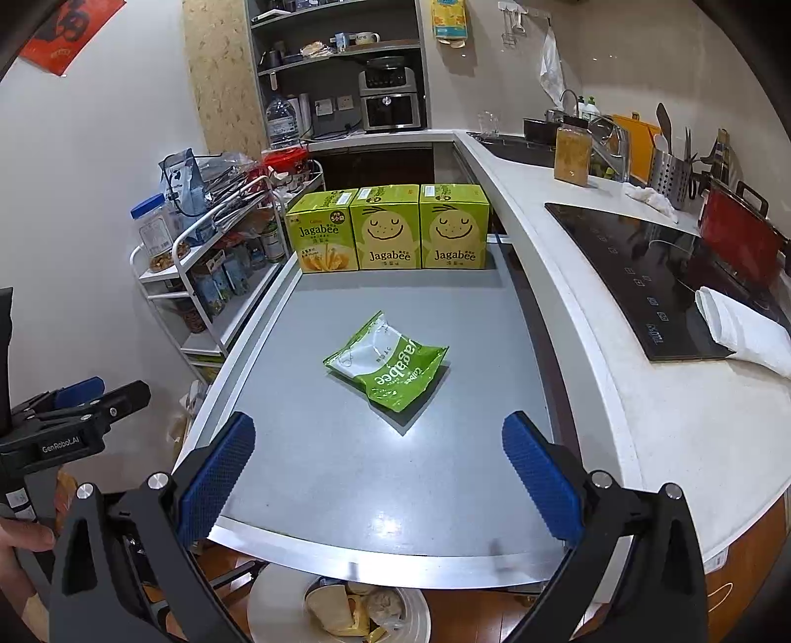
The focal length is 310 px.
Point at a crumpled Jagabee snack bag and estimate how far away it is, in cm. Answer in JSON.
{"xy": [388, 364], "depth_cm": 32.8}
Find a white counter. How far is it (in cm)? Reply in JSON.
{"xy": [569, 277], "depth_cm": 23.1}
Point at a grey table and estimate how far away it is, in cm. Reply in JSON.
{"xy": [346, 475], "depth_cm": 25.1}
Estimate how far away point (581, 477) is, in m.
0.066
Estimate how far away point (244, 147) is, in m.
1.047
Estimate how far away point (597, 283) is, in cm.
22.3
